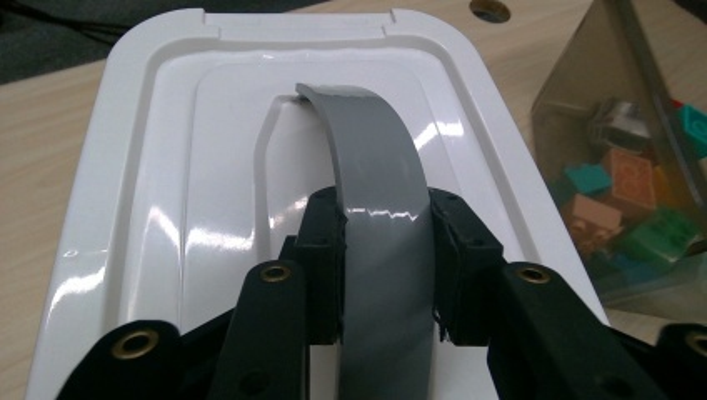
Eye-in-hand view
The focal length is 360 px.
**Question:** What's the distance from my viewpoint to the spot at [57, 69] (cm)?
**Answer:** Maybe 111.7 cm.

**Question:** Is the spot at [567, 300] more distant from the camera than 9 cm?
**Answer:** no

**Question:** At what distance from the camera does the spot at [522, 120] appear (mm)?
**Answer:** 339 mm.

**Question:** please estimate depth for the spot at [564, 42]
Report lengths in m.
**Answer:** The camera is 0.409 m from the spot at [564, 42].

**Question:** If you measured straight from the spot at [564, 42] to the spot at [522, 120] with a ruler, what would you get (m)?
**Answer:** That's roughly 0.150 m.

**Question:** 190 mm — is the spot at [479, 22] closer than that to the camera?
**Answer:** no

